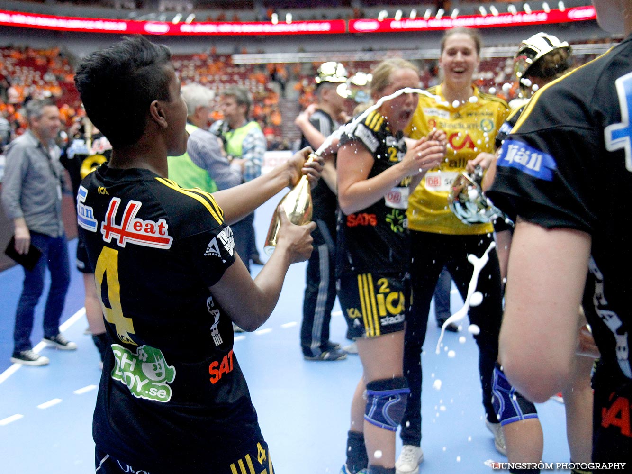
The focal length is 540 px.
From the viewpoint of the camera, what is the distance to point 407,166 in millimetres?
2264

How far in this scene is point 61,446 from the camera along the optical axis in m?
2.98

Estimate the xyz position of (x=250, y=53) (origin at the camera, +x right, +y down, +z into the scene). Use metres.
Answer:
(-3.66, -10.28, 30.34)

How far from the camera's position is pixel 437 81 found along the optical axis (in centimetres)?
2370

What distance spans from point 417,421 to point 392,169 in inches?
52.0

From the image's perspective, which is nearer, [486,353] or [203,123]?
[486,353]

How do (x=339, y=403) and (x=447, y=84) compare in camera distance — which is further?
(x=339, y=403)

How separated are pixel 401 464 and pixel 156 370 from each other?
175 centimetres

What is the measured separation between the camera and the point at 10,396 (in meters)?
3.60

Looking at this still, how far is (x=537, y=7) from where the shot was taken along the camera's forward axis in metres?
27.1

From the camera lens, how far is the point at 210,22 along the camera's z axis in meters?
29.8

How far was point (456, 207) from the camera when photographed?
2.53 m

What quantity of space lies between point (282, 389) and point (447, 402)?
108 centimetres

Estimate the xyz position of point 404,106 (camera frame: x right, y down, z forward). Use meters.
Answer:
(0.40, -0.59, 2.44)

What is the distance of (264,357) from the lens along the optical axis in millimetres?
4191

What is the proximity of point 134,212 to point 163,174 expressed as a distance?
18 cm

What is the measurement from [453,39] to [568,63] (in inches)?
27.5

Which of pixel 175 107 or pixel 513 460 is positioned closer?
pixel 175 107

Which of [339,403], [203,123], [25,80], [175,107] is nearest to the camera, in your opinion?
[175,107]

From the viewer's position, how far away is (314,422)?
3189 millimetres

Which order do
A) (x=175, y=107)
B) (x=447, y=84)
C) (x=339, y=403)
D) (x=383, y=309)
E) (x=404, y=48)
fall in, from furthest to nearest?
(x=404, y=48), (x=339, y=403), (x=447, y=84), (x=383, y=309), (x=175, y=107)

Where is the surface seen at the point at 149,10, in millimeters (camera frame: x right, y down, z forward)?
(-9549, -13009, 31078)

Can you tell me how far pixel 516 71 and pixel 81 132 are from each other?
3860 mm
